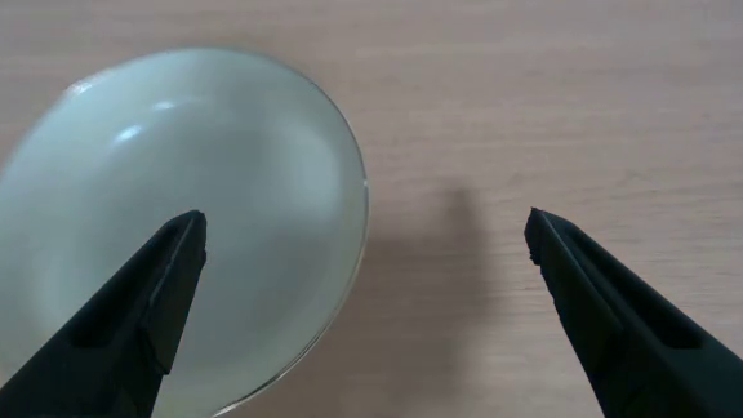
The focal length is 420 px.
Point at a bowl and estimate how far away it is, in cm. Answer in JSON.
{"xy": [200, 129], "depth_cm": 19.7}
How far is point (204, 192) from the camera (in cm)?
18.5
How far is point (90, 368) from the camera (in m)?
0.068
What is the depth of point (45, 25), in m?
0.248
